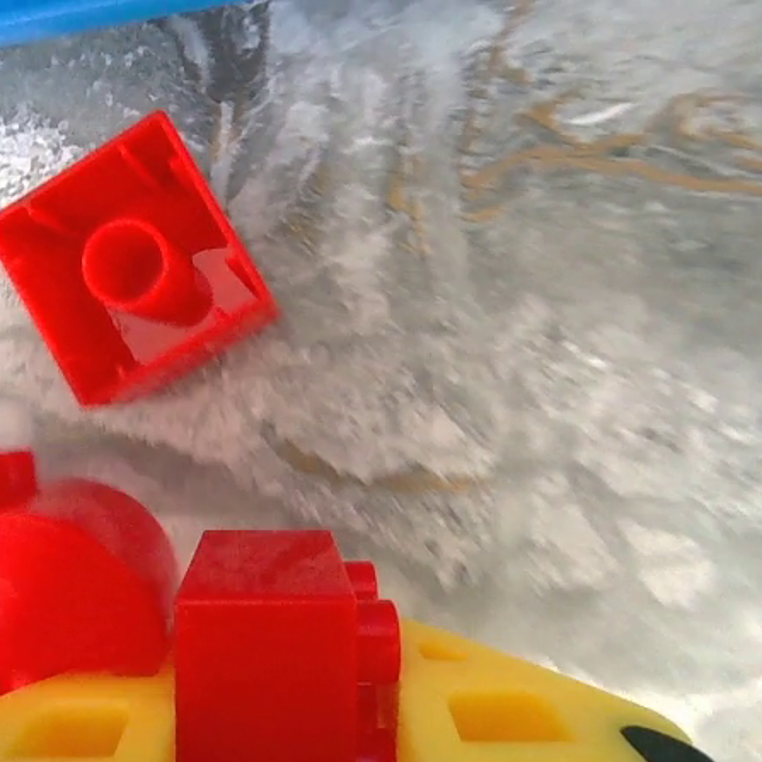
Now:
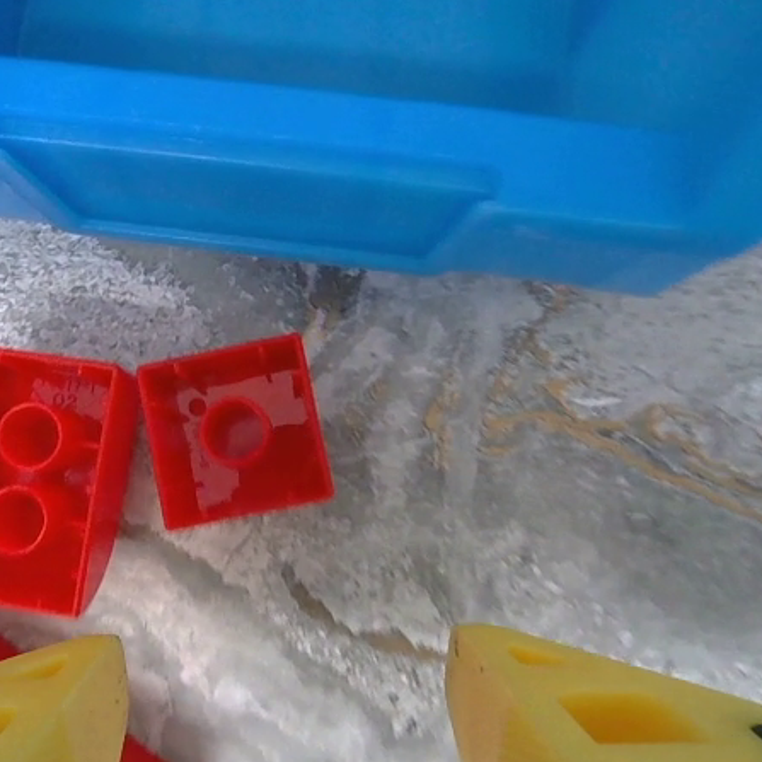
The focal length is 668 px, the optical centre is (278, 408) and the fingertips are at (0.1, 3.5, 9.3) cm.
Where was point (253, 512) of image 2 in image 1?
[188, 362]
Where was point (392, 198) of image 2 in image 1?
out of view
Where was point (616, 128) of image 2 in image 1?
out of view
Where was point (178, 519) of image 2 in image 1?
[92, 393]
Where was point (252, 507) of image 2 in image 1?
[177, 353]
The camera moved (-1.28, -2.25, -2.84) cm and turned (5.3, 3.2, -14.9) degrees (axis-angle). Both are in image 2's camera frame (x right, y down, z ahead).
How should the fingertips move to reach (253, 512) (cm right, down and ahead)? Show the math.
In image 1: (188, 362)
Lens distortion: small
Corrected for the turn = (188, 362) rotated by (-5.3, -3.2, 14.9) degrees = (157, 397)
Disparity in y = 397 − 512 = -115 px
Pixels from centre = 397 − 408 = -11 px
Depth = (focal length × move down − pixels from centre × move ahead) / disparity = (668 × (-2.25) − (-11) × (-2.84)) / (-115) = (-1503 − 31.24) / (-115) = -1534.24 / (-115) = 13.3 cm
Right of the camera = (x − centre x) × depth / focal length = (253 − 278) × 13.3 / 668 = -0.5 cm
Down from the camera = (y − centre y) × depth / focal length = (512 − 408) × 13.3 / 668 = 2.1 cm
Offset = (right, down, depth) − fingertips = (-0.5, 2.1, 13.3) − (0.1, 3.5, 9.3) = (-0.6, -1.4, 4.0) cm
If I closed now, would that point be between the fingertips? no
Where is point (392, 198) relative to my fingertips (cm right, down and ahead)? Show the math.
In image 1: out of view, so can't triangulate
Depth by eye ≈ 9.8 cm
Right of the camera = (x − centre x) × depth / focal length = (392 − 278) × 9.8 / 668 = 1.7 cm
Down from the camera = (y − centre y) × depth / focal length = (198 − 408) × 9.8 / 668 = -3.1 cm
Offset = (right, down, depth) − fingertips = (1.7, -3.1, 9.8) − (0.1, 3.5, 9.3) = (1.6, -6.6, 0.5) cm
If I closed now, would that point be between the fingertips? no
